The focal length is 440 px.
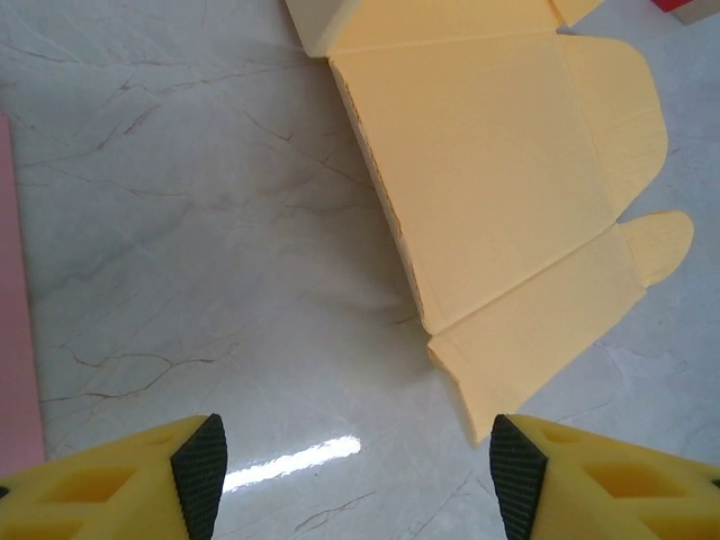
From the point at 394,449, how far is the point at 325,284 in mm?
71

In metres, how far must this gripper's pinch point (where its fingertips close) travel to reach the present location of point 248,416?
0.059

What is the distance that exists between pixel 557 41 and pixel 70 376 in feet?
0.778

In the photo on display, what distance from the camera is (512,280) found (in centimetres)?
17.4

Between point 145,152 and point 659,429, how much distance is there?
0.333 m

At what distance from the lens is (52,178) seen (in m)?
0.113

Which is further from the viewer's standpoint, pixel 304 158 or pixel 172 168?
pixel 304 158

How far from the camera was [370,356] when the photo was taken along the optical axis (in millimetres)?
165

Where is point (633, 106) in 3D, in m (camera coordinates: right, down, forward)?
(0.167, -0.098, 0.260)

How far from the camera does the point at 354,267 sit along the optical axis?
0.530 feet

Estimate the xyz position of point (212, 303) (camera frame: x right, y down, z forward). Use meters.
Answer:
(-0.043, 0.010, 0.134)

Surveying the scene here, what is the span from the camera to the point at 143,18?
4.91 inches

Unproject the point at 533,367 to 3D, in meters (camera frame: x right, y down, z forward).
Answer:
(0.070, 0.037, 0.172)

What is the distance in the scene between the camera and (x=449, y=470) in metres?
0.185

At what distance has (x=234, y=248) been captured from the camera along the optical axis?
5.43 inches

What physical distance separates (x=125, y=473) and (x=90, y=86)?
0.101 meters

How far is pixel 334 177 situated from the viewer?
0.517 feet

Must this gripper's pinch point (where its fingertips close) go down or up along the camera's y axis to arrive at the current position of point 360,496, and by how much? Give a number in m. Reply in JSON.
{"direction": "down", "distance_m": 0.048}

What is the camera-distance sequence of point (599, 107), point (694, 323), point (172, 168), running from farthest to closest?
point (694, 323) → point (599, 107) → point (172, 168)

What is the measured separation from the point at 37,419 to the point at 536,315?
16.9 centimetres

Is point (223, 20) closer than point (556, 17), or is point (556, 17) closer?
point (223, 20)

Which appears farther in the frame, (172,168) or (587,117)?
(587,117)

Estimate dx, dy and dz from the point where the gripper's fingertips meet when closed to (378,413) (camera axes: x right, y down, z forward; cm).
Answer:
(0.9, 1.8, 7.4)

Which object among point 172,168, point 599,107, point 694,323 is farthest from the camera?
point 694,323

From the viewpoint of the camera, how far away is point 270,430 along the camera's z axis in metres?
0.143

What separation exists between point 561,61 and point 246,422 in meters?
0.211

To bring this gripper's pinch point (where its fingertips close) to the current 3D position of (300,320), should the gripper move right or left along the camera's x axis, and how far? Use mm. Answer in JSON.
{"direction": "left", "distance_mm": 19}
